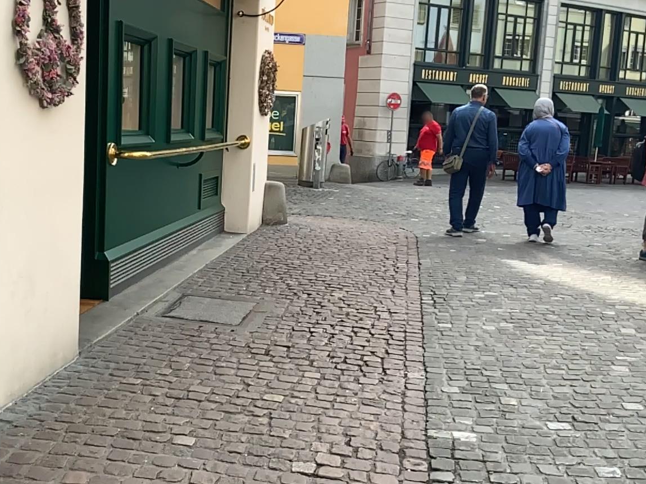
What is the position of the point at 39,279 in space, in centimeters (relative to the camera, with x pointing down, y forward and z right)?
(16, 385, -124)

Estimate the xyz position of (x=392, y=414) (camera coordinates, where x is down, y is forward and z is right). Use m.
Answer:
(0.77, 4.07, 0.31)

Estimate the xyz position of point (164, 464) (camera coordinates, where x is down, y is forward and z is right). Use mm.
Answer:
(822, 3283, -582)

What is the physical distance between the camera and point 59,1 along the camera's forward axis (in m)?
3.81

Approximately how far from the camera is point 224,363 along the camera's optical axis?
4.64 m

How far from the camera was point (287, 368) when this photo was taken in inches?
183

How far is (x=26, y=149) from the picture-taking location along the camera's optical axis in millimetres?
3650

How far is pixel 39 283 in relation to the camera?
3856mm

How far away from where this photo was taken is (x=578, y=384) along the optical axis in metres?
4.60

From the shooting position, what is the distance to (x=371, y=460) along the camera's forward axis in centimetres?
352

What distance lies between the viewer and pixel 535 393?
444 cm

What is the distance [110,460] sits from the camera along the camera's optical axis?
10.7 ft
